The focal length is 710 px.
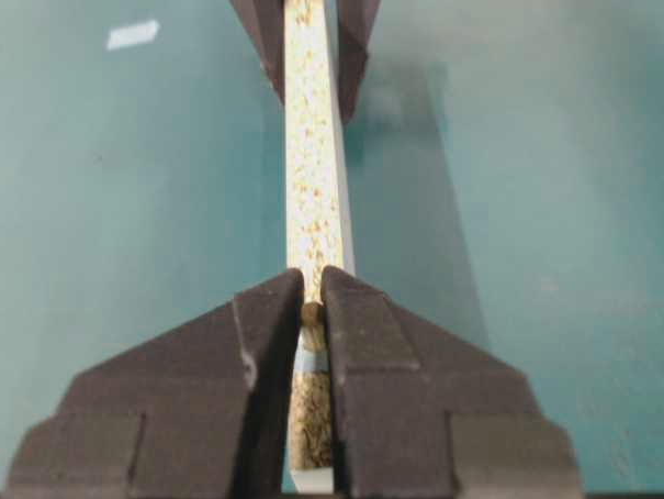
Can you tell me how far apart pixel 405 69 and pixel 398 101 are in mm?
21

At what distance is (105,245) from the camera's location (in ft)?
0.882

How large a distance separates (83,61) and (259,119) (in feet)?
0.358

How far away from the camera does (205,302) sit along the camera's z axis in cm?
24.3

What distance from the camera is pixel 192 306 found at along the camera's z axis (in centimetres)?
24.3

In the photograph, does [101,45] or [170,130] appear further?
[101,45]

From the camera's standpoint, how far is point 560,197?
258 mm

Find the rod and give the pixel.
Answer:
[311,314]

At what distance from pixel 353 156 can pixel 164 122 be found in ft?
0.291

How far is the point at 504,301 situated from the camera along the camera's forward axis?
0.754ft

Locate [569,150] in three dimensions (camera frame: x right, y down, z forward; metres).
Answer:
(0.090, -0.038, 0.273)

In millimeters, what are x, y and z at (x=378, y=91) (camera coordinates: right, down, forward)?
(20, -68, 310)

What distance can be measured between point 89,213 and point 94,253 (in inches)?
0.88

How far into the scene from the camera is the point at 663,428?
7.69 inches

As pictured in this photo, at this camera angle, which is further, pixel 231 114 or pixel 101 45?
pixel 101 45

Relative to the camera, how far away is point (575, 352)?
0.215 m

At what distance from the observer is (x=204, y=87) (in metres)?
0.323

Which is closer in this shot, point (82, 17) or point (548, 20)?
point (548, 20)
